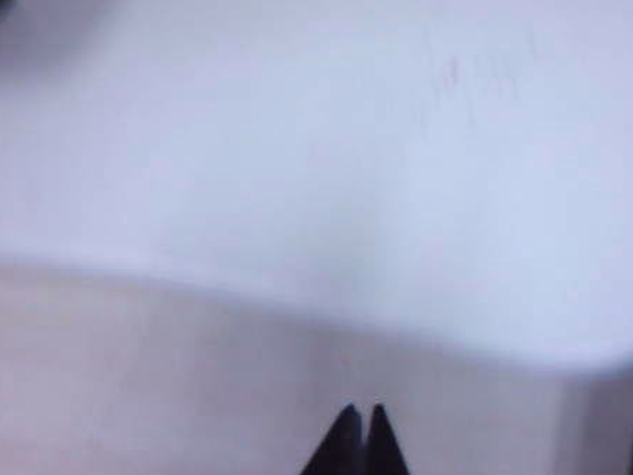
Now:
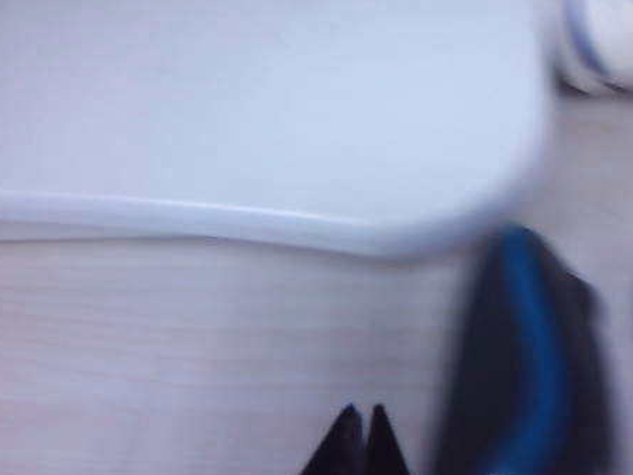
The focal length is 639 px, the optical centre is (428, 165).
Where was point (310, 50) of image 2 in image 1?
[459, 141]
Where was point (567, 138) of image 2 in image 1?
out of view
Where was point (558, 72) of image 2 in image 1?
out of view
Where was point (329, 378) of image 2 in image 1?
[471, 471]
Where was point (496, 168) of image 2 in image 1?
out of view
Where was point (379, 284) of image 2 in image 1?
[512, 376]
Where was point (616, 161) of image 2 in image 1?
out of view
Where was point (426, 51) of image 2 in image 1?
[578, 159]
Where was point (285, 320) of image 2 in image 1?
[422, 405]
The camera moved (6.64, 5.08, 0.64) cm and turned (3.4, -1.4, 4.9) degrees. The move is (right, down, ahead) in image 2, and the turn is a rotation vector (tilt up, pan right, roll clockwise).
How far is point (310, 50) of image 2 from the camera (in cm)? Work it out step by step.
Same point in image 1: (459, 141)
Lens distortion: small
With the camera's turn undone = (459, 141) rotated by (-3.4, 1.4, -4.9) degrees = (474, 176)
Shift in x = 474 − 310 = 164 px
Pixels from centre = 474 − 428 = 46 px
Depth = (focal length × move right − pixels from centre × move ahead) / shift = (639 × 6.64 − 46 × 0.64) / 164 = (4242.96 − 29.44) / 164 = 4213.52 / 164 = 25.7 cm
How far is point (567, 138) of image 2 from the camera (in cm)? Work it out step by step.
Same point in image 1: out of view, so can't triangulate
Estimated depth ≈ 27.6 cm
